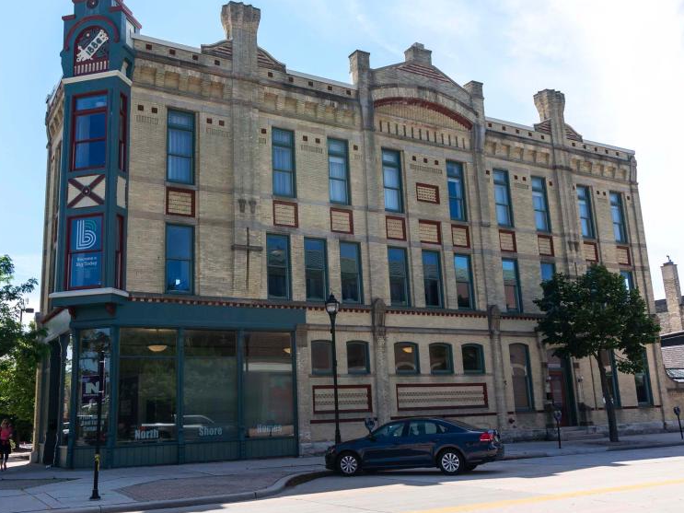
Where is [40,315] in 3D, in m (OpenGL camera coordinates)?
(-11.29, -2.21, -25.37)

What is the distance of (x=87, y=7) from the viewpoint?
22.0 metres

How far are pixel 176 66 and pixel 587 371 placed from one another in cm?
2101

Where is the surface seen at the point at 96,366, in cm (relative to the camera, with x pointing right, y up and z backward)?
(-725, -323, -2011)

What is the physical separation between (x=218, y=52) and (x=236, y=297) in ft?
28.9

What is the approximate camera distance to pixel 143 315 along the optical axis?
20756mm

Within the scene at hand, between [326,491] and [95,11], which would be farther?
[95,11]

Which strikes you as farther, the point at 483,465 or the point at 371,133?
the point at 371,133

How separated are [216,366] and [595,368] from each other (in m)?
17.4

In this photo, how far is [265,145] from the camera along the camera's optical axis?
2464 cm

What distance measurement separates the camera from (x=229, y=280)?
22.8 meters

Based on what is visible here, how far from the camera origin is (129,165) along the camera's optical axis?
21717mm

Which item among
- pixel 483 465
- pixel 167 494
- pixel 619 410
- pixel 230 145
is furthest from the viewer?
pixel 619 410

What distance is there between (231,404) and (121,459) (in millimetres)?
3775

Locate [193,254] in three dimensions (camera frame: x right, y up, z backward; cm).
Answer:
(-486, 6, -2243)

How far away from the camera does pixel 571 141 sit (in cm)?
3346

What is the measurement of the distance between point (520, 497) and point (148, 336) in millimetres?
12528

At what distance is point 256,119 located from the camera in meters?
24.5

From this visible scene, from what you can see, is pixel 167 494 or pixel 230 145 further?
pixel 230 145

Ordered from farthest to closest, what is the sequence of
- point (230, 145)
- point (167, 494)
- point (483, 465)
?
point (230, 145) > point (483, 465) > point (167, 494)

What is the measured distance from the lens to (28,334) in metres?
23.2

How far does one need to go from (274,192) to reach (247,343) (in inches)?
221

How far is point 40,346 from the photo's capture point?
77.2 feet
